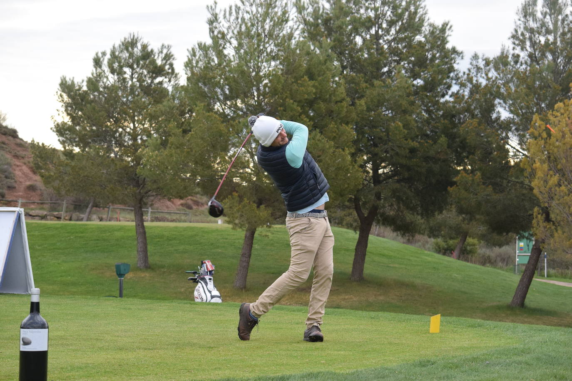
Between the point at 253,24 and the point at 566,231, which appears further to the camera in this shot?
the point at 253,24

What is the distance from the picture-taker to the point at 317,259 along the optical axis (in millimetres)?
5859

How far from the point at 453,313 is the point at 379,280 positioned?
5.82m

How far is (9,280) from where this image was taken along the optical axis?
531 inches

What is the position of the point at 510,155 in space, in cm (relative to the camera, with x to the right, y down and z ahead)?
(749, -117, 2077)

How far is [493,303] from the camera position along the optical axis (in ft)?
78.7

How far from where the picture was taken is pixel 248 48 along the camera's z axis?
20.2 metres

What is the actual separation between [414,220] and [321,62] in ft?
30.1

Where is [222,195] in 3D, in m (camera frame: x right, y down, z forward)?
(-2.19, 0.18, 21.56)

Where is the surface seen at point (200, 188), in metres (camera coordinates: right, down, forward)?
(-3.01, -0.08, 21.78)

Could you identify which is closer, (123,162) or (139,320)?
(139,320)

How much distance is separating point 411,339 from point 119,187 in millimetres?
21500

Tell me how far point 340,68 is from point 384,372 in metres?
19.6

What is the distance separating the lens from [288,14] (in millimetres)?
21062

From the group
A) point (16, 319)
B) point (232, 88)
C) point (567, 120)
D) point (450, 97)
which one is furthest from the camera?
point (450, 97)

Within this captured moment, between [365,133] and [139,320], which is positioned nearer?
[139,320]

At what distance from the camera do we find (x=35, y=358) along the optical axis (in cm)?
277

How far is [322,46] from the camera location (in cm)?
2186

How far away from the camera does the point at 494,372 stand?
401 cm

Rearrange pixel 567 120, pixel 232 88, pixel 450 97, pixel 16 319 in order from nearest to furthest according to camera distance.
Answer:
pixel 16 319
pixel 567 120
pixel 232 88
pixel 450 97

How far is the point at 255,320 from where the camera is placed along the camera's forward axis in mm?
5605

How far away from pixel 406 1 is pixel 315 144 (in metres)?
9.37

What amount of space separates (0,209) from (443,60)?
56.0 feet
